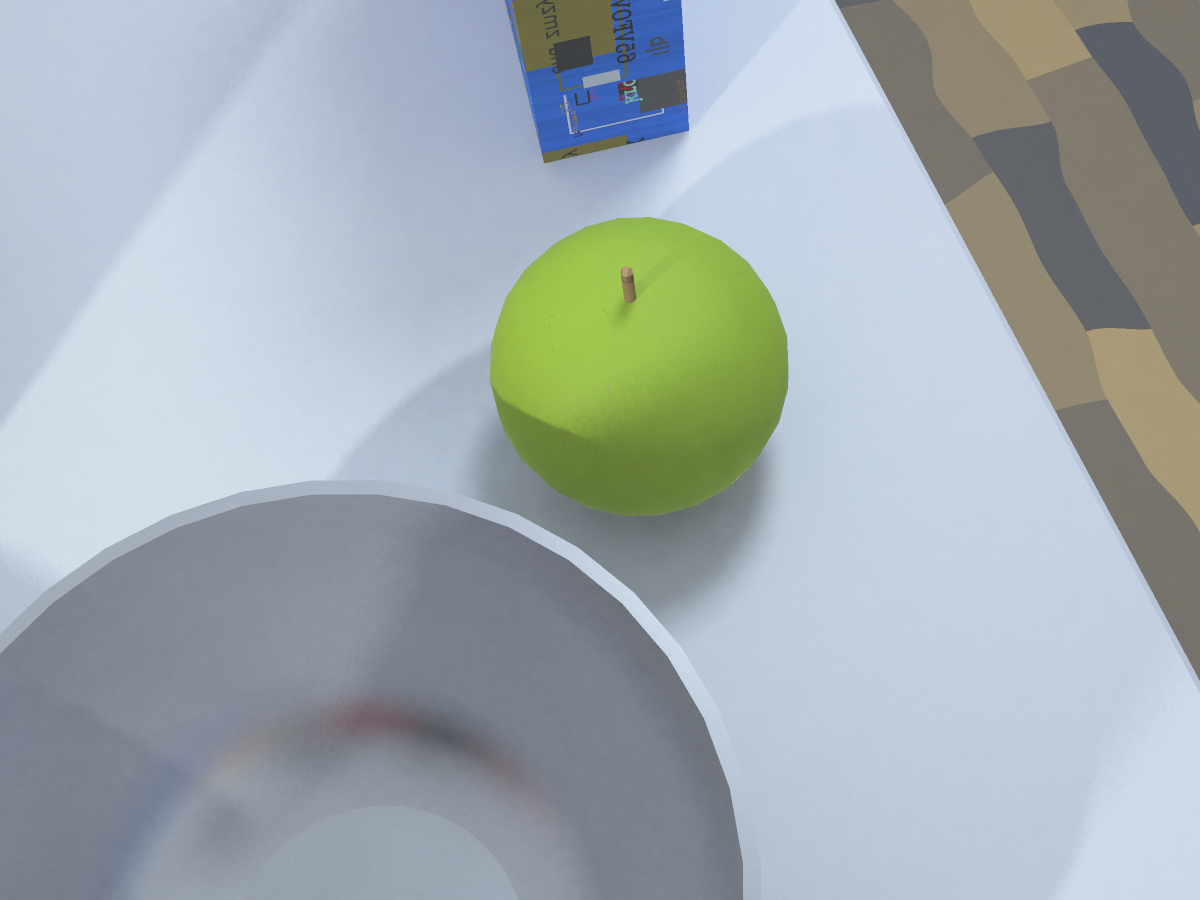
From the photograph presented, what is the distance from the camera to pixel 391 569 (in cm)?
35.6

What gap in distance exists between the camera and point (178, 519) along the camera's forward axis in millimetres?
336

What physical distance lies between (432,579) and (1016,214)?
966 mm

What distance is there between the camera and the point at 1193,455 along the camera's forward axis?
3.789 ft

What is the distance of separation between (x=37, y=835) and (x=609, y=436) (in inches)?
5.43

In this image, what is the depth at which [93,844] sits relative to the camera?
357mm

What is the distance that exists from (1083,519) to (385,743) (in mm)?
162

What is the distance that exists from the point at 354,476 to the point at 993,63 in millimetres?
998

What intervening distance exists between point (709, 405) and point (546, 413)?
3.3 cm

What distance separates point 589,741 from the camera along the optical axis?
35.6 cm

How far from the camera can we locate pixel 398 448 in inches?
16.32

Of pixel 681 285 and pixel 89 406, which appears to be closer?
pixel 681 285

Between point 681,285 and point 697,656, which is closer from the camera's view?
point 681,285

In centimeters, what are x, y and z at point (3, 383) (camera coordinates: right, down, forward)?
(-14.6, -1.6, 43.1)

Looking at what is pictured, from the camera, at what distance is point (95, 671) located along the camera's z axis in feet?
1.15

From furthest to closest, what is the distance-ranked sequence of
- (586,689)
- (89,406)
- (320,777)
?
1. (89,406)
2. (320,777)
3. (586,689)

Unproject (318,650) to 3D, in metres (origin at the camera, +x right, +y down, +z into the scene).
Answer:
(-0.059, 0.042, 0.368)

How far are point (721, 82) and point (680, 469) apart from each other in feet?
0.44

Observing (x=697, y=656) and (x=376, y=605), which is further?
(x=697, y=656)

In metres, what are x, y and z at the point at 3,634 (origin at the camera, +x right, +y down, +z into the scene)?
(-0.111, 0.034, 0.329)

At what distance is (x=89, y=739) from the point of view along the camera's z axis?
0.35 metres

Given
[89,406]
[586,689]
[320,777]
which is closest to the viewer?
[586,689]

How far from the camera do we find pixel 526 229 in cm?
43.8
